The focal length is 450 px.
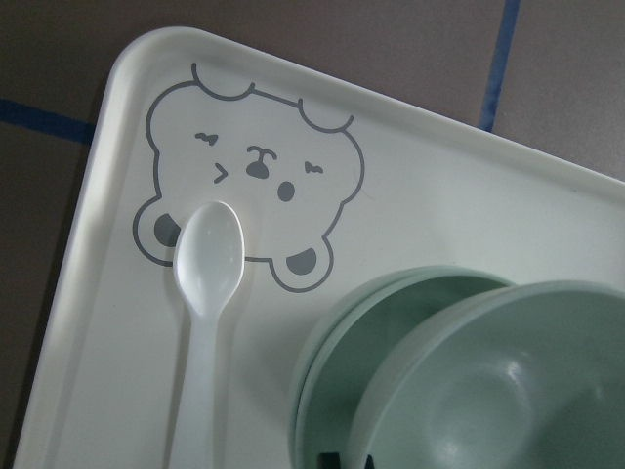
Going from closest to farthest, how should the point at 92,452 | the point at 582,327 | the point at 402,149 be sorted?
the point at 582,327 → the point at 92,452 → the point at 402,149

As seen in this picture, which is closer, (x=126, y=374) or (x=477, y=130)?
(x=126, y=374)

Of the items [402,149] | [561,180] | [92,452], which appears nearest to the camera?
[92,452]

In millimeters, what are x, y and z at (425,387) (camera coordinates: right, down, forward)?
(46, 62, 187)

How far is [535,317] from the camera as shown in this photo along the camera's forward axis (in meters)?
0.178

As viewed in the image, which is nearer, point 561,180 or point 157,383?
point 157,383

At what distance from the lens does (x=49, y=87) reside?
8.05 inches

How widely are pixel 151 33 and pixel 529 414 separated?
0.239m

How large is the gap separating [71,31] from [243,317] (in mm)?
156

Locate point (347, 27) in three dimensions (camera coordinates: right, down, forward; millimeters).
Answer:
(18, -112, 243)

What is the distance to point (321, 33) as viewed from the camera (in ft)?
0.785

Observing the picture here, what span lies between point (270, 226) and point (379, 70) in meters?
0.105

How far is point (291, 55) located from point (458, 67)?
9.9cm

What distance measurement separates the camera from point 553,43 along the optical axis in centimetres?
28.1

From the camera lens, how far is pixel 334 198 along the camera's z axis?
0.245 m

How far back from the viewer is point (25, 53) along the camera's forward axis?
20.1 cm

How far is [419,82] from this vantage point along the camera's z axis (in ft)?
0.842

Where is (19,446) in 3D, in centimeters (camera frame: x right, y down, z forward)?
(-13.3, 9.5, 20.5)

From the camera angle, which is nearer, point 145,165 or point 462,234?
point 145,165

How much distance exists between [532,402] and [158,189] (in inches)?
7.71

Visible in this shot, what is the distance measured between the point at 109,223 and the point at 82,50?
80 mm

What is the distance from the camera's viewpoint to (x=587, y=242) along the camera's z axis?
295mm

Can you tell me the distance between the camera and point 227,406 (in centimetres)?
23.3
